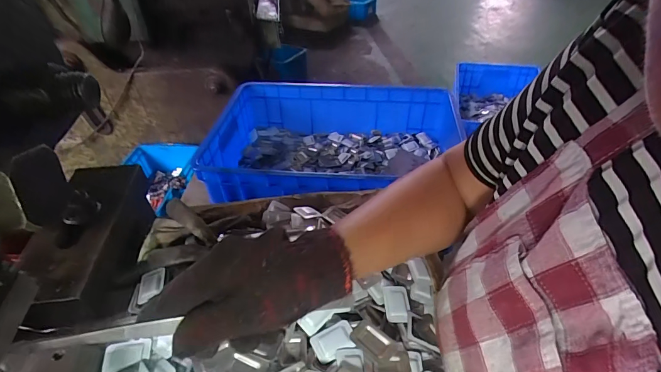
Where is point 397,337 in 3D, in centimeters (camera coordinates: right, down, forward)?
(6.8, 15.3, 36.5)

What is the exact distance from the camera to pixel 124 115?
1.451 metres

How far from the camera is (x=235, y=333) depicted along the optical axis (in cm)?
26.8

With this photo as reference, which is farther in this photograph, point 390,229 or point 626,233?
point 390,229

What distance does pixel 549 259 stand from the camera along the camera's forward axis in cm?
21.9

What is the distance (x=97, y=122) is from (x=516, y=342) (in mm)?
1624

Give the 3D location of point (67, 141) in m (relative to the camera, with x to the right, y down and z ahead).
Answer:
(-1.092, -0.187, 1.494)

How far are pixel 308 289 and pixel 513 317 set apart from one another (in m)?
0.142

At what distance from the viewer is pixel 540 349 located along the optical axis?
0.675 feet

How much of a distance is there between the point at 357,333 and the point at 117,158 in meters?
1.620

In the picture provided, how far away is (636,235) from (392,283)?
24.2 centimetres

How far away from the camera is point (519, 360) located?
21.8cm

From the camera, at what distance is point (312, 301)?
11.00 inches

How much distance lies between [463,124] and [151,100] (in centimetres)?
117.2

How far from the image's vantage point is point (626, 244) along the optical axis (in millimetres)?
193

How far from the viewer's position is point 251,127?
35.65 inches

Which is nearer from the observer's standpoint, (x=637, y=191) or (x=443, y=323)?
(x=637, y=191)

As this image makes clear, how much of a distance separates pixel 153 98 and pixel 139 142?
0.868 ft

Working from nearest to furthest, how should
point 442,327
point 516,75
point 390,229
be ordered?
point 442,327 → point 390,229 → point 516,75

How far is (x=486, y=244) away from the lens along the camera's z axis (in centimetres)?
27.9

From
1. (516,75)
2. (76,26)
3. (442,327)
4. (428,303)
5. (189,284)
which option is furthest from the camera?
(516,75)

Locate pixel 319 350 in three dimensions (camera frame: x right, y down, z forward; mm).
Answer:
(-10, 148, 325)

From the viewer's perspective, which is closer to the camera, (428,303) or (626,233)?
(626,233)
